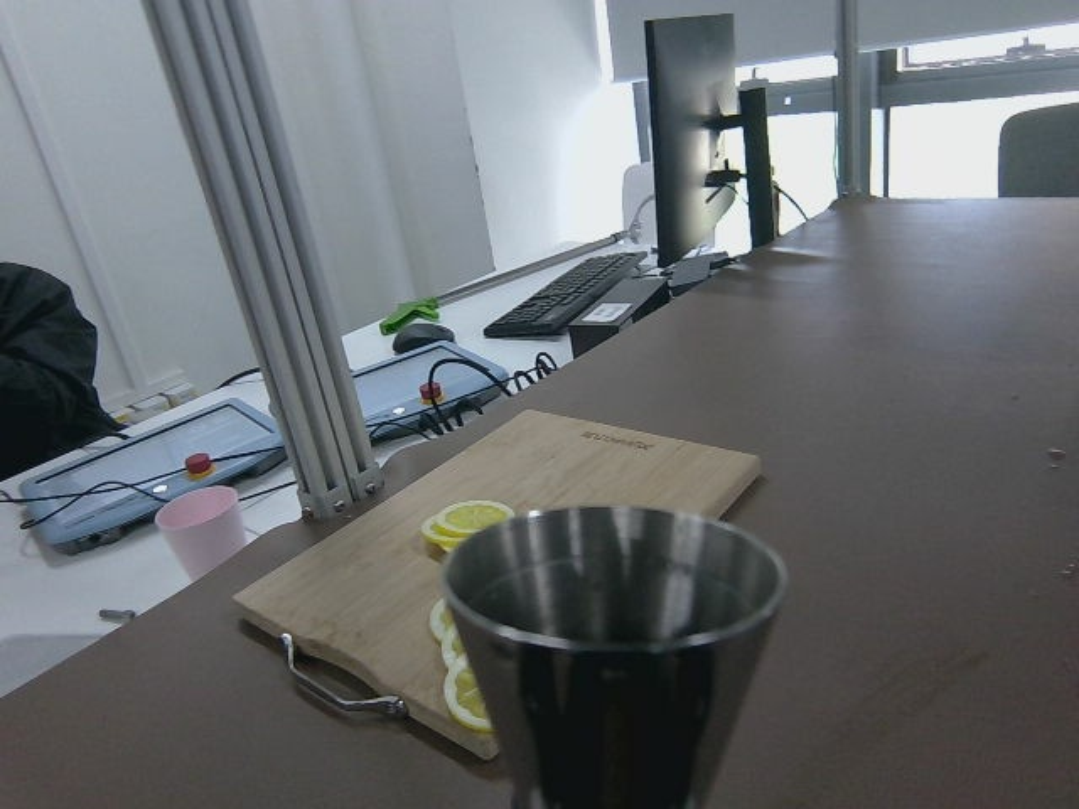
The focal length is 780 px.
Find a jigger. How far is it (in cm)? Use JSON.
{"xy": [612, 624], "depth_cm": 13.1}
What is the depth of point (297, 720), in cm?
44.7
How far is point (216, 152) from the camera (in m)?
0.532
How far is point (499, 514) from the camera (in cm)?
57.4
